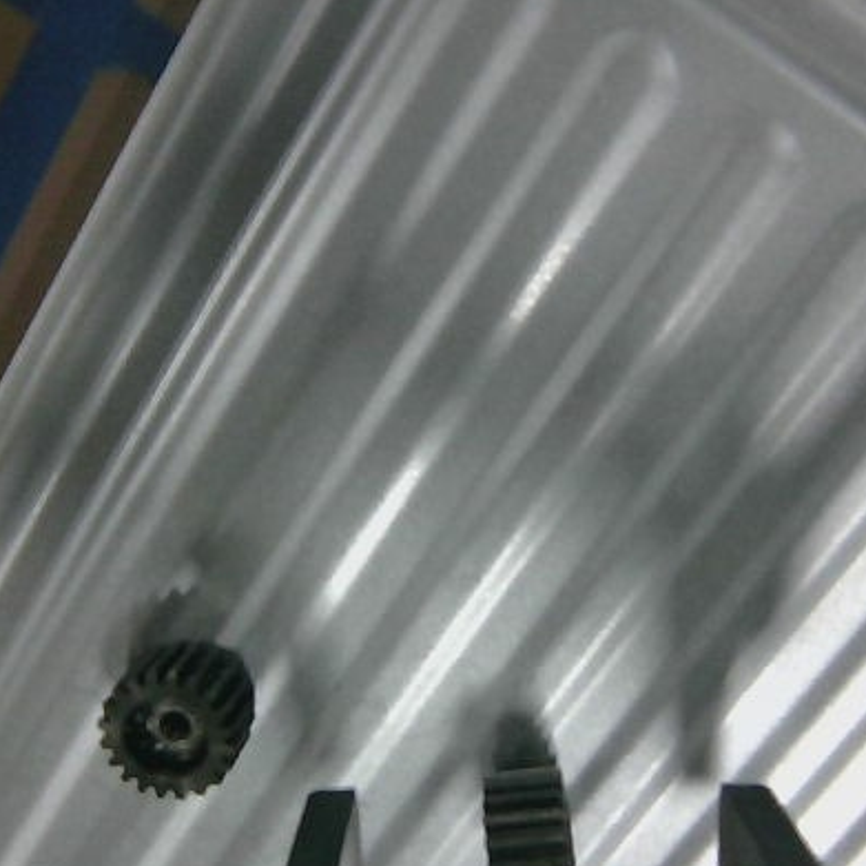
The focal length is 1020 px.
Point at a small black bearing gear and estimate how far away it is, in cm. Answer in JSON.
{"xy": [178, 716], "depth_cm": 15.5}
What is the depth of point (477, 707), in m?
0.159
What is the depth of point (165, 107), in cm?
14.0
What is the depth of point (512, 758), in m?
0.161
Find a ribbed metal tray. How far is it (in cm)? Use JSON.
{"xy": [630, 339], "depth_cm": 14.4}
